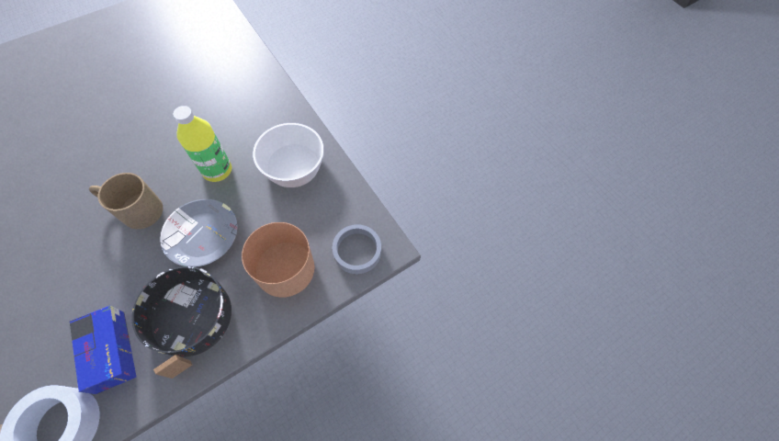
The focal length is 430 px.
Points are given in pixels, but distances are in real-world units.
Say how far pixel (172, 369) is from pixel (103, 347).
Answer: 11.7 centimetres
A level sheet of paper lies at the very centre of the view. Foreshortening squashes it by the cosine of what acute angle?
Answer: 26 deg
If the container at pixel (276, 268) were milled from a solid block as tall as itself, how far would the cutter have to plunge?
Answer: 8.3 centimetres
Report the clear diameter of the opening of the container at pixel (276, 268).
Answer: 11.2 centimetres
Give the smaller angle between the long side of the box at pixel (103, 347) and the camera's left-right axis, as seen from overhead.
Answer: 65 deg
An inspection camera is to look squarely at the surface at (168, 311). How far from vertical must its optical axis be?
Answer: 0 deg
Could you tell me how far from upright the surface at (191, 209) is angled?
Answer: 59 deg
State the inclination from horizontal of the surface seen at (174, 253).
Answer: 30 deg
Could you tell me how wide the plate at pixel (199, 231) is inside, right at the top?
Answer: 13.9 centimetres
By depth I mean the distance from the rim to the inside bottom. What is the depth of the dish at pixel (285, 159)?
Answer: 5.0 centimetres
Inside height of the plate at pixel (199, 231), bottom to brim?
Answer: 1.4 centimetres
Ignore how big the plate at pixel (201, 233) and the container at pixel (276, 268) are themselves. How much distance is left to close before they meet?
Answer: 5.5 centimetres
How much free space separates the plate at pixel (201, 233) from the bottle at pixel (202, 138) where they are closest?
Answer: 5.0 centimetres
